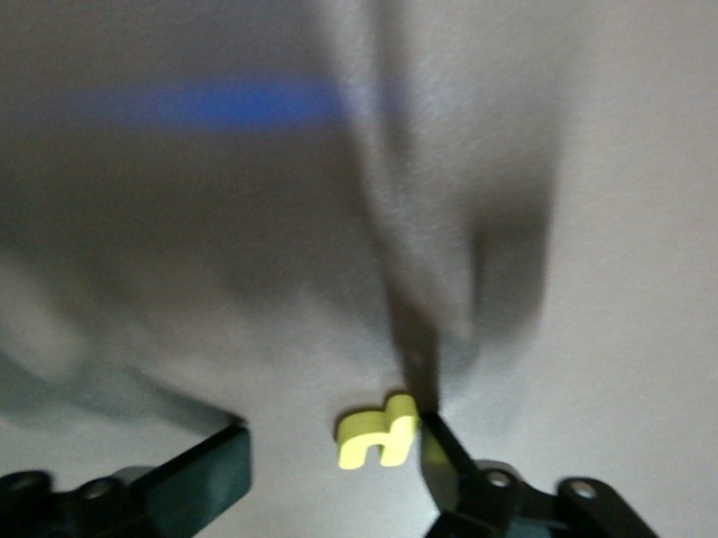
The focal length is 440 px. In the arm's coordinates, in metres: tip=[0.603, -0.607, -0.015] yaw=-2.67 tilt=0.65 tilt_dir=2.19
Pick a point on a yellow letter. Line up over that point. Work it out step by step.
Yellow letter: at (389, 428)
Where the gripper would land: (335, 437)
Error right in the picture ≈ 0.018 m
Error up in the picture ≈ 0.030 m
Picture right, in the arm's axes = (cos(yaw), sin(yaw)) = (cos(-2.67), sin(-2.67)) = (-0.891, -0.454)
Picture up, in the arm's axes = (-sin(yaw), cos(yaw)) = (0.454, -0.891)
Move = error right × picture right + error up × picture up = 0.018 × (-0.891, -0.454) + 0.030 × (0.454, -0.891) = (-0.002, -0.035) m
Target = tip + move = (0.603, -0.607) + (-0.002, -0.035) = (0.601, -0.642) m
Length of the move = √((-0.002)² + (-0.035)²) = 0.035 m
Lined up before moving (within 0.02 m)? 0.035 ≥ 0.02, so no
